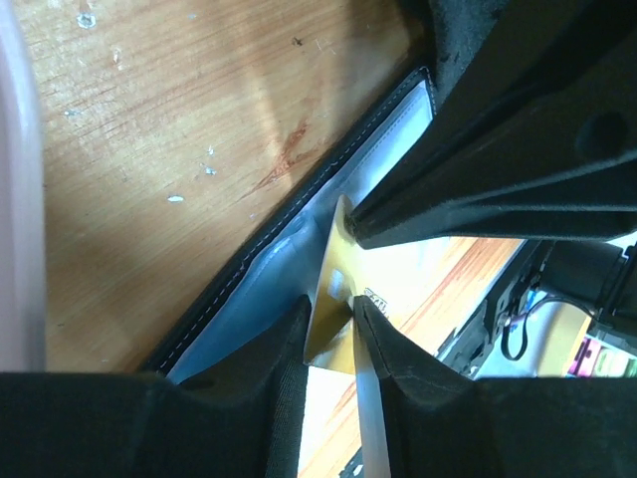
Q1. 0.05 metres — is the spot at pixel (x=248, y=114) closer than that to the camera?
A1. no

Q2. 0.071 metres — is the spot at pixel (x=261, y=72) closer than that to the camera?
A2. no

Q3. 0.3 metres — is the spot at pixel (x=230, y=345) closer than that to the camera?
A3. yes

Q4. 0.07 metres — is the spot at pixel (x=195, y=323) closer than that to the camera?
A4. no

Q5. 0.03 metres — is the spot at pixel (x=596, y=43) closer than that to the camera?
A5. no

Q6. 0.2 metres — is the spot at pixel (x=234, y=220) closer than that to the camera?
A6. yes

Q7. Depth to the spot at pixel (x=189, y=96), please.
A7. approx. 0.097 metres

